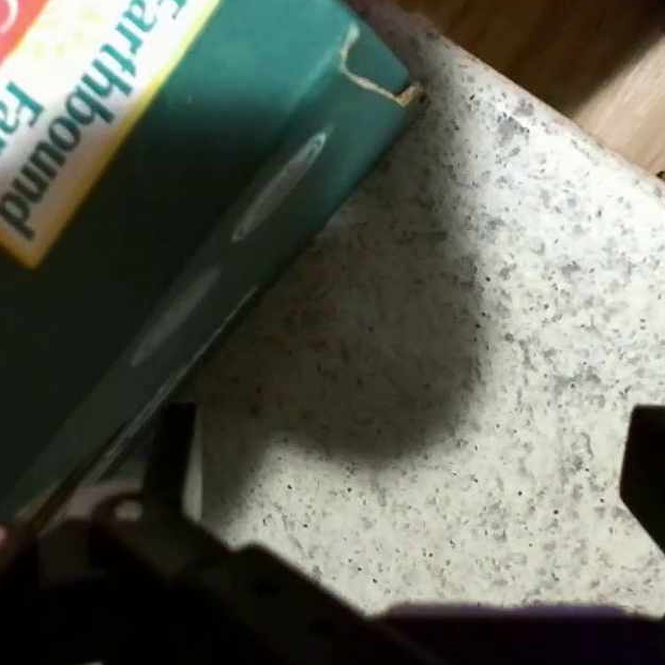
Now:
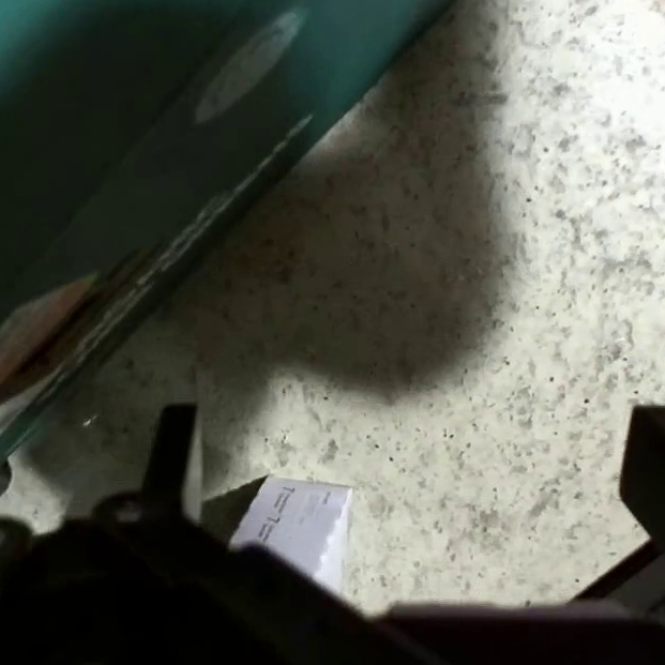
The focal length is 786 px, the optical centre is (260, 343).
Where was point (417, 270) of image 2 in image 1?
[379, 396]
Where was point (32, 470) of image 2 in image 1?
hidden
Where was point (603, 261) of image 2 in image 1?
[554, 379]
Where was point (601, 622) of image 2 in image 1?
on the gripper
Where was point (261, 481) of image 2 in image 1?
hidden
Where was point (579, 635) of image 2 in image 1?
on the gripper
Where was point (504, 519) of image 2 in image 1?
hidden
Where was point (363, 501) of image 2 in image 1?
hidden
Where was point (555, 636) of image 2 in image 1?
on the gripper
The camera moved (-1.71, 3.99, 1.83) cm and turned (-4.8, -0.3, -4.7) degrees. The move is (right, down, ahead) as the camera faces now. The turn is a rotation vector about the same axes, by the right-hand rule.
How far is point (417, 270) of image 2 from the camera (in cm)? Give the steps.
In image 1: (379, 396)
Lens distortion: small
Without the rotation = (379, 396) rotated by (4.8, 0.3, 4.7) degrees = (381, 340)
Parallax in y = 340 - 270 = 70 px
Pixels from centre = 340 - 343 = -3 px
Depth = (focal length × move down - pixels from centre × move ahead) / parallax = (786 × 3.99 - (-3) × 1.83) / 70 = (3136.14 - (-5.49)) / 70 = 3141.63 / 70 = 44.9 cm
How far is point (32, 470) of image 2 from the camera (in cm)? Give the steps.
In image 1: hidden, so can't triangulate
Depth by eye ≈ 56.7 cm
